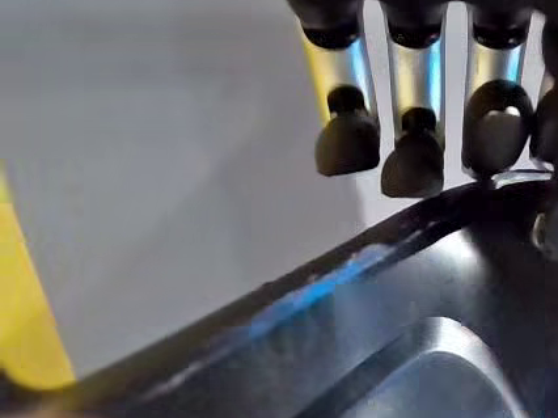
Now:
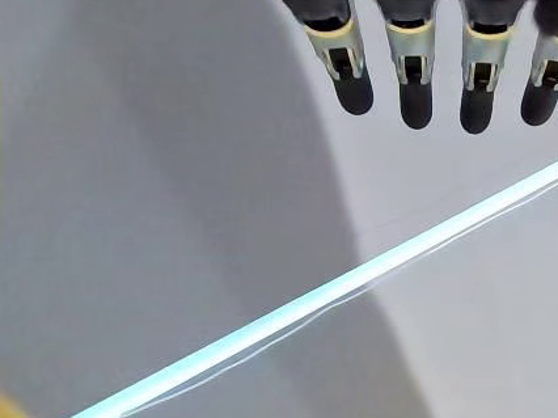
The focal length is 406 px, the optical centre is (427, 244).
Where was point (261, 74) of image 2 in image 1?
[321, 192]
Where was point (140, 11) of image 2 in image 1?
[245, 138]
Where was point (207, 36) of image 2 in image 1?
[288, 161]
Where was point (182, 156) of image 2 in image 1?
[242, 245]
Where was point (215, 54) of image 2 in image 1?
[290, 174]
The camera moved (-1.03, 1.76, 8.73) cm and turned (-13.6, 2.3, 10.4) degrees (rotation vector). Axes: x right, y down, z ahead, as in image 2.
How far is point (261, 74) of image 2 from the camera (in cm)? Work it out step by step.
Same point in image 1: (321, 192)
Lens distortion: small
Corrected for the turn = (321, 192) rotated by (13.6, -2.3, -10.4) degrees = (280, 112)
Shift in y = 112 − 74 = 38 px
Pixels from centre = 112 − 244 = -132 px
Depth = (focal length × move down − pixels from centre × move ahead) ÷ shift = (406 × 1.76 − (-132) × 8.73) ÷ 38 = (714.56 − (-1152.36)) ÷ 38 = 1866.92 ÷ 38 = 49.1 cm
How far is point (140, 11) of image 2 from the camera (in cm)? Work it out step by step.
Same point in image 1: (245, 138)
Lens distortion: small
Corrected for the turn = (245, 138) rotated by (13.6, -2.3, -10.4) degrees = (181, 65)
Shift in y = 65 − 11 = 54 px
Pixels from centre = 65 − 244 = -179 px
Depth = (focal length × move down − pixels from centre × move ahead) ÷ shift = (406 × 1.76 − (-179) × 8.73) ÷ 54 = (714.56 − (-1562.67)) ÷ 54 = 2277.23 ÷ 54 = 42.2 cm
